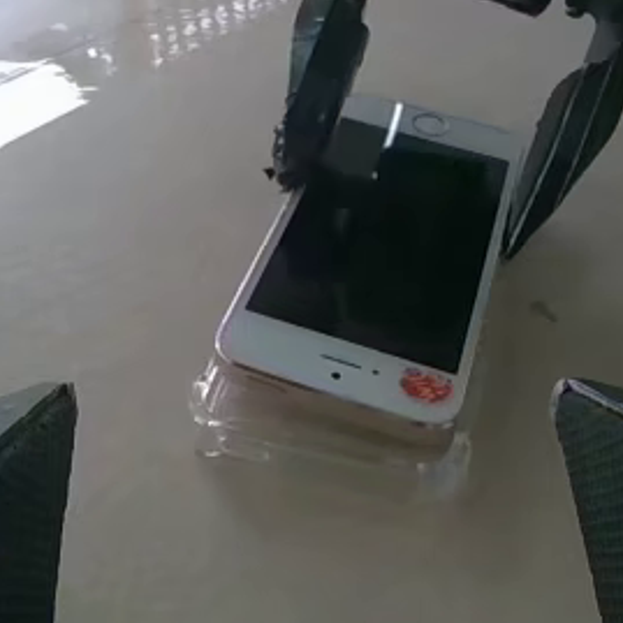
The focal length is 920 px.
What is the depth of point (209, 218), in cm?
26.1
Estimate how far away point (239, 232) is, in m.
0.256
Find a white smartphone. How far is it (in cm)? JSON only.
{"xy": [357, 309], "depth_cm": 22.0}
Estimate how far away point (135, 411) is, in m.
0.207
